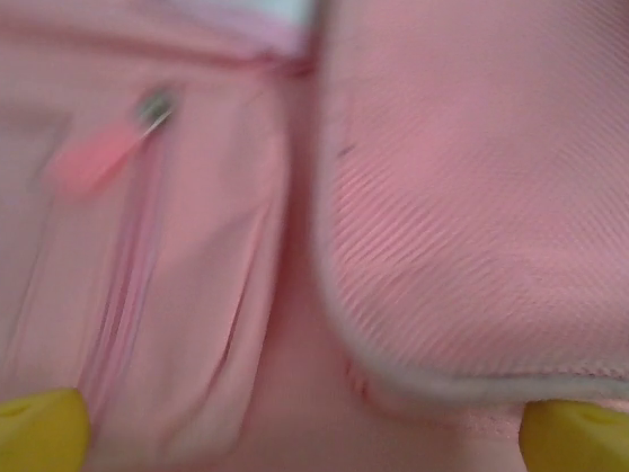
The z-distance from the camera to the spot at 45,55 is 0.137 m.
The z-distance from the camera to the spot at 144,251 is 0.118 m.
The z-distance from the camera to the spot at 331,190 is 0.118 m.
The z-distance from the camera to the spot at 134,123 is 0.131 m.
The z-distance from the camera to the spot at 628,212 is 0.124 m.
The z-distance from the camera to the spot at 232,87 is 0.144 m.
